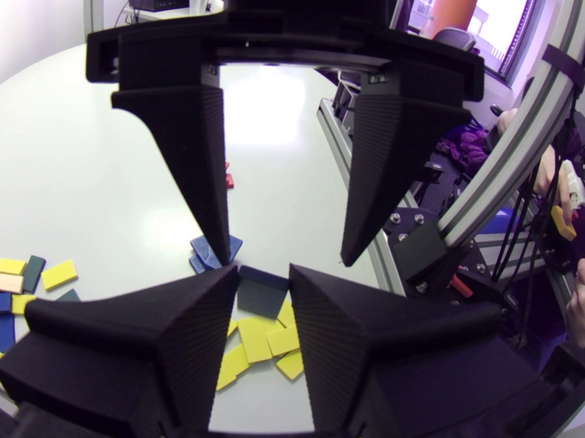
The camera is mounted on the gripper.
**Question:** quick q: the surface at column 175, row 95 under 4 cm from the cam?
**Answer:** No

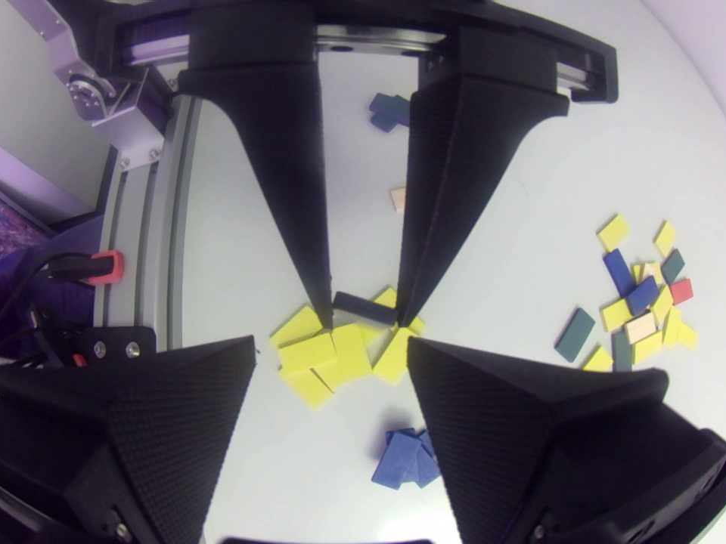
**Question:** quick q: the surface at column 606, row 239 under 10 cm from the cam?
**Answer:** No

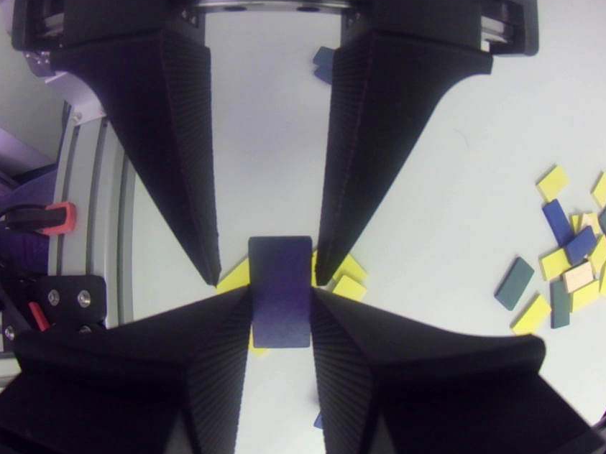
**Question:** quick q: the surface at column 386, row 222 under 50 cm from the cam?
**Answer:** Yes

